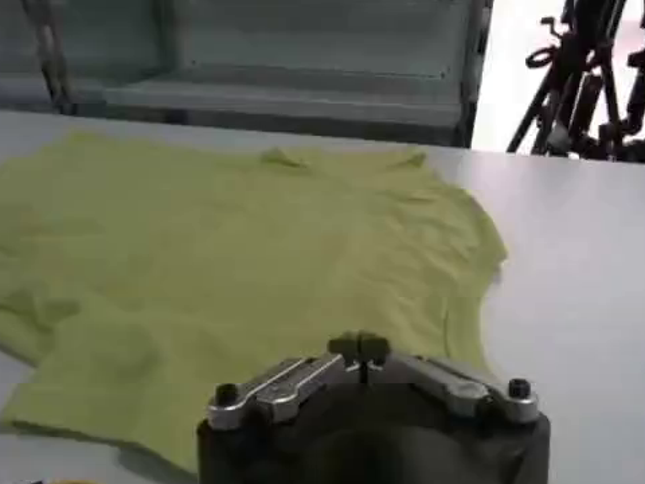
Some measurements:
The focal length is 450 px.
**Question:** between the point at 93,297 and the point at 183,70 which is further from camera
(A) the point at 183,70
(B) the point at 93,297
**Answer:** A

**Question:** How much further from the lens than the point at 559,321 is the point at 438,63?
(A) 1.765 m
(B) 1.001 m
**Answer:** B

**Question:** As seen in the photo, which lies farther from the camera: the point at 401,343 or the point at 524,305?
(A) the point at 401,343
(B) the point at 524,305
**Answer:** B

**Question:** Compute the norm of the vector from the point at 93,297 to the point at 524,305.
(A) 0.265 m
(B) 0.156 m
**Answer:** A

